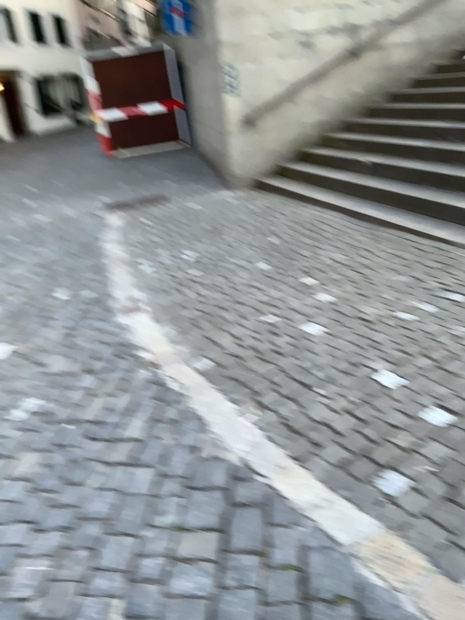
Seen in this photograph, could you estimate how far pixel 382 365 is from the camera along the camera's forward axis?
252cm

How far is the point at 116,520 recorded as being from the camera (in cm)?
184

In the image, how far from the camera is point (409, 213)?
4.91 meters

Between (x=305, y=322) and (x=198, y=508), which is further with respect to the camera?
(x=305, y=322)

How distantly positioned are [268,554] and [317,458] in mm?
457

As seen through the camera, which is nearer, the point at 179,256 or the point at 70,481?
the point at 70,481

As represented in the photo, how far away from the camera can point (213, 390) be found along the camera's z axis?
101 inches

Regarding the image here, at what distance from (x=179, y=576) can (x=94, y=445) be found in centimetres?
85

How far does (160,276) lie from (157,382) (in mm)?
1608

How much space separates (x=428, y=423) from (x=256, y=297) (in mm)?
1643

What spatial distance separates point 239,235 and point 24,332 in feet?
6.64

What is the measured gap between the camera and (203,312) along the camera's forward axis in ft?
11.4

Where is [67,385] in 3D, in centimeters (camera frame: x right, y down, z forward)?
(-89, 45, 283)

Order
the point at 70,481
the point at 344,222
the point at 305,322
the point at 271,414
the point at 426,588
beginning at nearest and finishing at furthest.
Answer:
the point at 426,588, the point at 70,481, the point at 271,414, the point at 305,322, the point at 344,222

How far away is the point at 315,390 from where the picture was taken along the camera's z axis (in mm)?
2398

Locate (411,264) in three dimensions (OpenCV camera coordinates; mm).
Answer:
(1325, -288, 3814)

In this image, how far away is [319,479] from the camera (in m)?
1.86

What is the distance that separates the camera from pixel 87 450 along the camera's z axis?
88.0 inches

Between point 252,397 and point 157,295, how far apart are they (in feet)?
5.35

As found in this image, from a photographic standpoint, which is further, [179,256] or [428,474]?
[179,256]

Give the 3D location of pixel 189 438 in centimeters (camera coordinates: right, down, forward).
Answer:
(-18, 58, 223)

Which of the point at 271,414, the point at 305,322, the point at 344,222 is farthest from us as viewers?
the point at 344,222

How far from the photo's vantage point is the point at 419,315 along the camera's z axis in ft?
10.00
